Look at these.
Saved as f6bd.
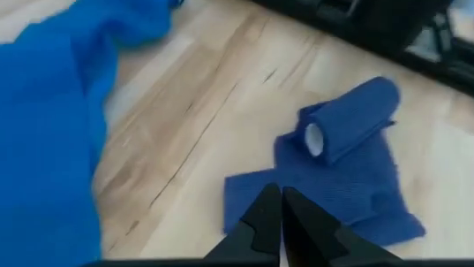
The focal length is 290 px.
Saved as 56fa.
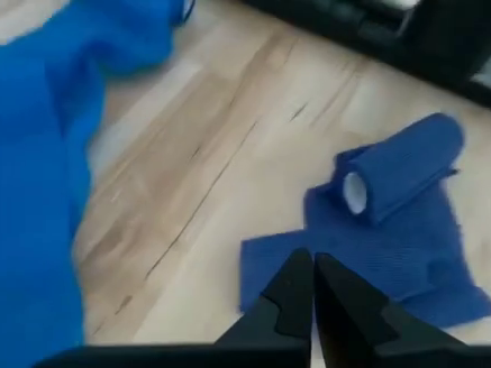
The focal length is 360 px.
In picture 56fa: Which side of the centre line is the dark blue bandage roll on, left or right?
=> right
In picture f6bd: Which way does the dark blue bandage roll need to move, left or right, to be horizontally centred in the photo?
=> left
